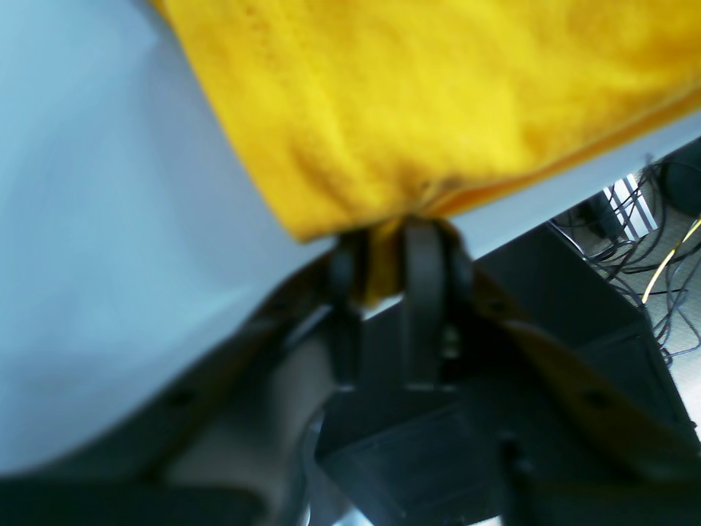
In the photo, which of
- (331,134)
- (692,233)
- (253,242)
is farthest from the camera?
(692,233)

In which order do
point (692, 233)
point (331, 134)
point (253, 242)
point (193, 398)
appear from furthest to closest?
1. point (692, 233)
2. point (253, 242)
3. point (331, 134)
4. point (193, 398)

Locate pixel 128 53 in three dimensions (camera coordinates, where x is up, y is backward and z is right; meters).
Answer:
(0.054, -0.110, -0.057)

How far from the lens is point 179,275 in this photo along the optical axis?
0.138m

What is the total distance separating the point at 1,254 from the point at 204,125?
84mm

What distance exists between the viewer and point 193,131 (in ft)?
0.389

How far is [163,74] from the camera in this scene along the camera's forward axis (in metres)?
0.111

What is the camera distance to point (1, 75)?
116mm

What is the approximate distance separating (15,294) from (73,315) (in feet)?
0.064

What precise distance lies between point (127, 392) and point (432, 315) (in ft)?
0.438

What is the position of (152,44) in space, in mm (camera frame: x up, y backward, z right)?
(56, -108, -50)

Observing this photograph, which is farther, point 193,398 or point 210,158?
point 210,158

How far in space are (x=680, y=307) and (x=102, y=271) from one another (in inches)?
41.99

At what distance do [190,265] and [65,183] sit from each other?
41 millimetres

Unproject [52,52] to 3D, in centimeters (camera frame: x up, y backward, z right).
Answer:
(5.5, -11.1, -7.7)

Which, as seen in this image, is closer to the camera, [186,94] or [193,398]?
[193,398]

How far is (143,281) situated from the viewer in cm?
14.0

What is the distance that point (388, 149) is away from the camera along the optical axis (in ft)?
0.338

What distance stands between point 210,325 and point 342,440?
49.6 cm

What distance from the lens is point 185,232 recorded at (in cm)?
13.2

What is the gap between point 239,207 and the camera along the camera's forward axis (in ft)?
0.419

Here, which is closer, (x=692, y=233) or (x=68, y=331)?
(x=68, y=331)

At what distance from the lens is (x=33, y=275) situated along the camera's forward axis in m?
0.143
